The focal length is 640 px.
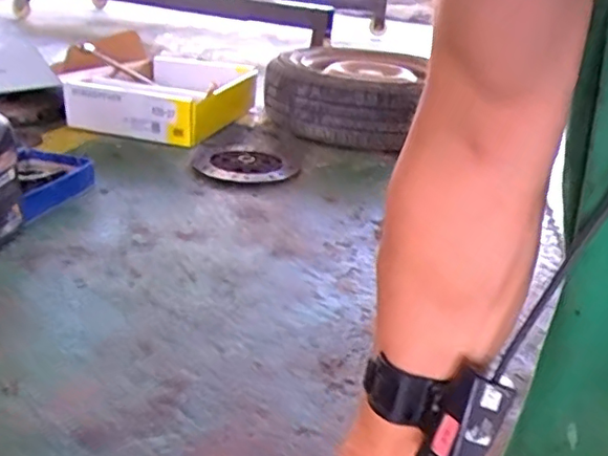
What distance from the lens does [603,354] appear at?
0.374 metres

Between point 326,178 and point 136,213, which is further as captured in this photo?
point 326,178

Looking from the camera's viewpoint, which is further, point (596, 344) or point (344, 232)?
point (344, 232)

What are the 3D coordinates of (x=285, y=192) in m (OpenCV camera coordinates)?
(-0.036, -0.070, 1.243)

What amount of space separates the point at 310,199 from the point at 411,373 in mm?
834

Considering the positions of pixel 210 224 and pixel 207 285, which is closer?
pixel 207 285

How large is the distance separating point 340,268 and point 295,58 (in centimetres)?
89.7

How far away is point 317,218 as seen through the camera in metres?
1.154

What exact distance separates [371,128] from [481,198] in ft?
3.938

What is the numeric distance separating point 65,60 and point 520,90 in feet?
6.465

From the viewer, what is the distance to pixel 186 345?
764mm

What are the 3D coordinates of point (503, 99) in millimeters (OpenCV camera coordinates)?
(107, -69, 342)

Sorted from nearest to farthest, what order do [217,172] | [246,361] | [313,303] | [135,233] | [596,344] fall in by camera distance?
[596,344] → [246,361] → [313,303] → [135,233] → [217,172]

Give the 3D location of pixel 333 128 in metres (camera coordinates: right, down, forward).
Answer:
(0.071, -0.237, 1.512)

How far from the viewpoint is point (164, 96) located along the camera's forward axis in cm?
146.2

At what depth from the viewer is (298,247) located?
104.9 centimetres

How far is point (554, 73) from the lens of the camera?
1.125 ft

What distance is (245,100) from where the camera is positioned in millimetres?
1727

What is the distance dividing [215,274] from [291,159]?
551mm

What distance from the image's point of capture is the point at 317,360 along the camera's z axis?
776mm

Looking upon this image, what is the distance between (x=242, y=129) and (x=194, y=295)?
86.4 centimetres

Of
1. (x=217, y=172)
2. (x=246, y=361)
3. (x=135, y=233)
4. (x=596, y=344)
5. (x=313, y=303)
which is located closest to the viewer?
(x=596, y=344)

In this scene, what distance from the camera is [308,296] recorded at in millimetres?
896
